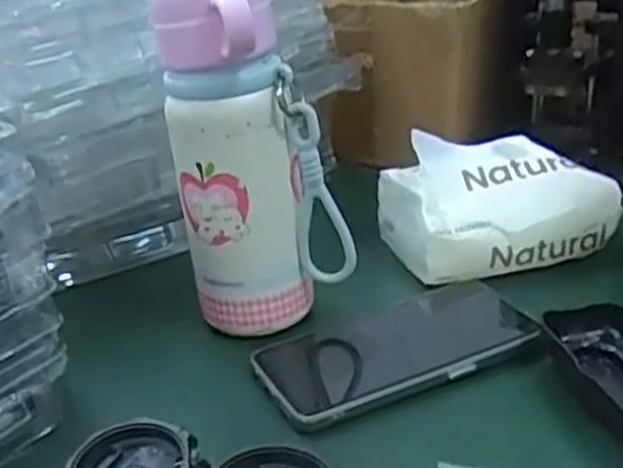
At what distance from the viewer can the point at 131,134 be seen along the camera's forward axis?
1.810ft

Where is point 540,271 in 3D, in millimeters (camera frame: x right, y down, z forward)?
(154, 25, 549)

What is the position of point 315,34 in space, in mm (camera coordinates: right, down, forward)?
(3, -162, 657)

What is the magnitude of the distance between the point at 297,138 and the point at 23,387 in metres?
0.205

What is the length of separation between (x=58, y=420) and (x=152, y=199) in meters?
0.190

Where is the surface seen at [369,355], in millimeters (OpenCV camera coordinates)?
(37, 78, 515)

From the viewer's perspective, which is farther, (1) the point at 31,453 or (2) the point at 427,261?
(2) the point at 427,261

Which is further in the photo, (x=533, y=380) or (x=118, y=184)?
(x=118, y=184)

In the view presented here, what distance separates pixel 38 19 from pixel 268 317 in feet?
0.767

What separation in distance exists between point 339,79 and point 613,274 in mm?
271

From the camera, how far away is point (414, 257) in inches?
21.33

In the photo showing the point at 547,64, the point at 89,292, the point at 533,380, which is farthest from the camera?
the point at 547,64

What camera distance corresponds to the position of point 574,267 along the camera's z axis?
0.558 m

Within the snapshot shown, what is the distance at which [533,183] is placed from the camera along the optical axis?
1.812 ft

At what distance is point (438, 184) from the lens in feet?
1.819

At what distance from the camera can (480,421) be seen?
44.5 cm

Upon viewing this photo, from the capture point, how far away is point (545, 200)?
0.544m

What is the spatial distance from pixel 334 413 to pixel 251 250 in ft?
0.377

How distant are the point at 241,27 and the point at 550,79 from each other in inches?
12.91

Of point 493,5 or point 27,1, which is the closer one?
point 27,1

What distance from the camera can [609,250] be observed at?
57.5cm

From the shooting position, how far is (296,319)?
0.498 metres

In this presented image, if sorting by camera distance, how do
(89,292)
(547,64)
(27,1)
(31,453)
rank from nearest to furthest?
(31,453) → (27,1) → (89,292) → (547,64)
